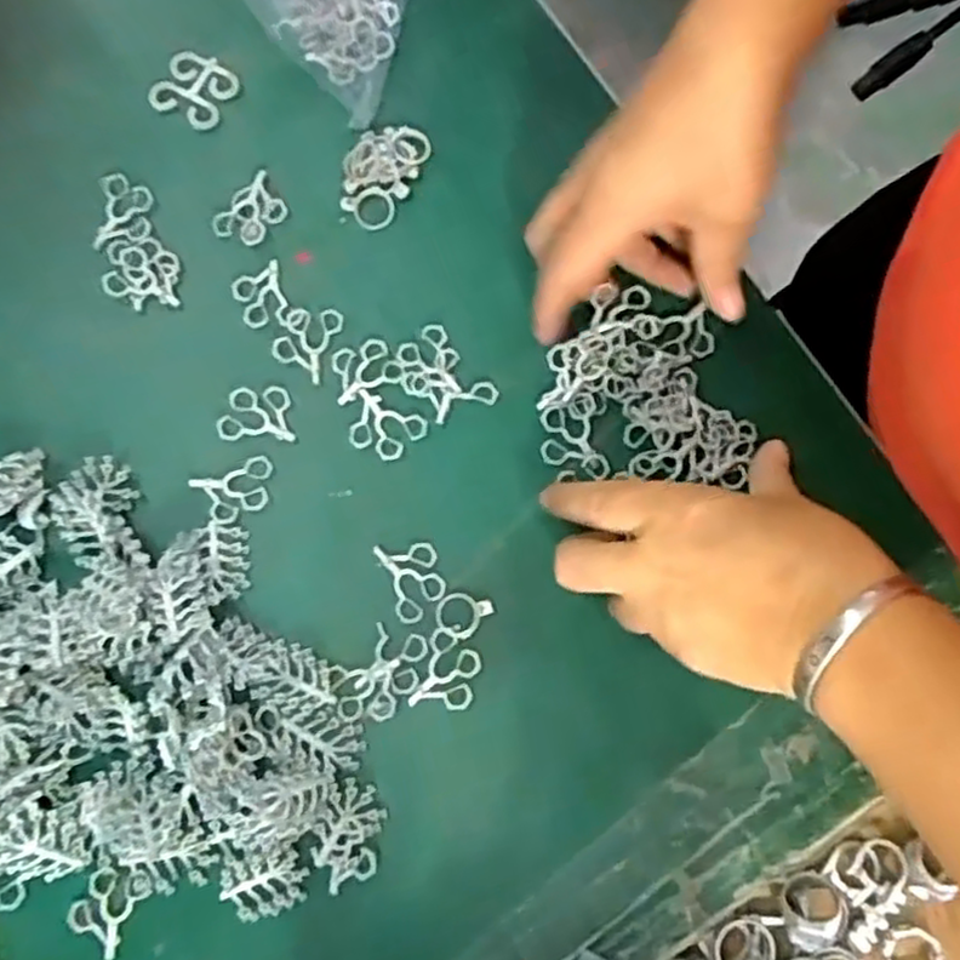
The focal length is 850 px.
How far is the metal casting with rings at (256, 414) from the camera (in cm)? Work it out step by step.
Endpoints: (217, 432), (294, 432)
Actual size ≈ 3.5 cm
Apparent size = 294 − 217 = 77 px
Depth = focal length × actual size / apparent size = 850 × 3.5 / 77 = 38.6 cm
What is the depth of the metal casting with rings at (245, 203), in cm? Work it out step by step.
Endpoints: (268, 179), (214, 233)
Actual size ≈ 3.7 cm
Apparent size = √((268 − 214)² + (233 − 179)²) = 76 px
Depth = focal length × actual size / apparent size = 850 × 3.7 / 76 = 41.4 cm
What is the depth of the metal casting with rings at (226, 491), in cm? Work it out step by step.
Endpoints: (192, 488), (270, 460)
Actual size ≈ 3.7 cm
Apparent size = √((270 − 192)² + (488 − 460)²) = 83 px
Depth = focal length × actual size / apparent size = 850 × 3.7 / 83 = 37.9 cm
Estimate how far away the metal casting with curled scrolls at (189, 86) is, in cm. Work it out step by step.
Endpoints: (155, 82), (219, 125)
Actual size ≈ 3.7 cm
Apparent size = √((219 − 155)² + (125 − 82)²) = 77 px
Depth = focal length × actual size / apparent size = 850 × 3.7 / 77 = 40.8 cm
